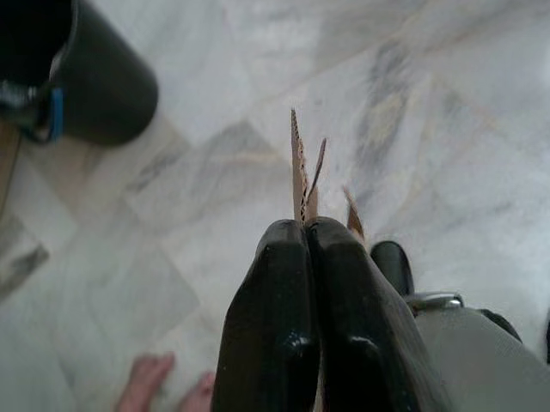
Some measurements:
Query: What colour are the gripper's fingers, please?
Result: Black
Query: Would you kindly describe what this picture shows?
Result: A gripper with dark, shiny fingers holds thin, brown, cardboard-like pieces above a pale tiled floor, with a dark bin-like container at the upper left and bare toes at the bottom.
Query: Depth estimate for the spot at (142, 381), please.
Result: 697mm
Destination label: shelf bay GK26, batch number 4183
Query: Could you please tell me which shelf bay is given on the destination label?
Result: The shelf bay on the label is GK26.
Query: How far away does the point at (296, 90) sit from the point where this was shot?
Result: 715mm
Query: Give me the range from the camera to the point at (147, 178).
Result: 801mm
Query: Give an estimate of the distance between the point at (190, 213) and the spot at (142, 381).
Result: 352mm
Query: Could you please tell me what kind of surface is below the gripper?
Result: A marble-look tiled floor
